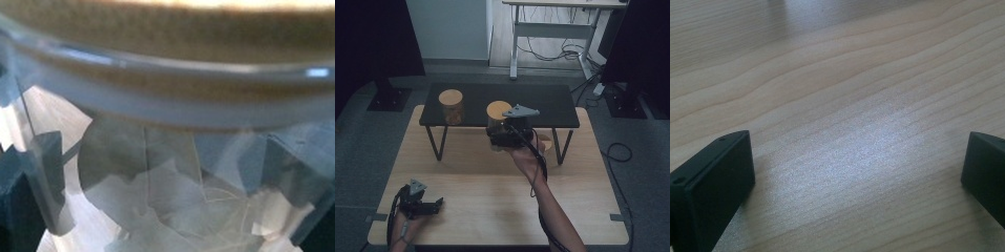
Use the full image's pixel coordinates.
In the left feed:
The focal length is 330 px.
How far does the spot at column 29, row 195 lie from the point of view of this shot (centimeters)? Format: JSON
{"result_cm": 8.0}
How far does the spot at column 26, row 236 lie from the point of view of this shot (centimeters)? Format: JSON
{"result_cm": 7.7}
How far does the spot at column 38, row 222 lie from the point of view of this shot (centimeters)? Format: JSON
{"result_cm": 8.5}
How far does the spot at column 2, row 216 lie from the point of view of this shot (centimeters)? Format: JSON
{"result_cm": 6.8}
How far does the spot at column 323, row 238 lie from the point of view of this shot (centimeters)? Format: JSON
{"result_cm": 8.6}
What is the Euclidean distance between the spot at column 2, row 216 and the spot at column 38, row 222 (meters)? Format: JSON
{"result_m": 0.018}
